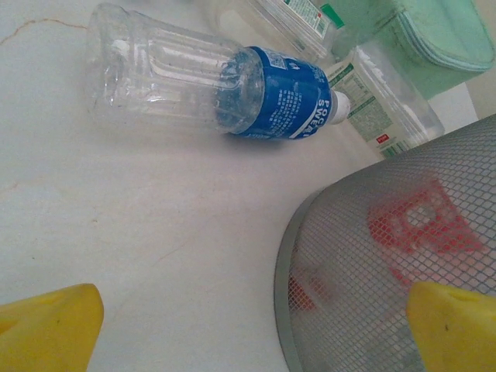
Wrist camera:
**Question:** Which side of the image, left or right, is nearer to the green-and-white-labelled bottle located at [377, 110]?
**Answer:** Right

**Question:** After a horizontal flip of the picture, which one should I tell a viewer is the rightmost, the blue-labelled bottle located at [217, 89] or the green-and-white-labelled bottle located at [377, 110]?
**Answer:** The blue-labelled bottle

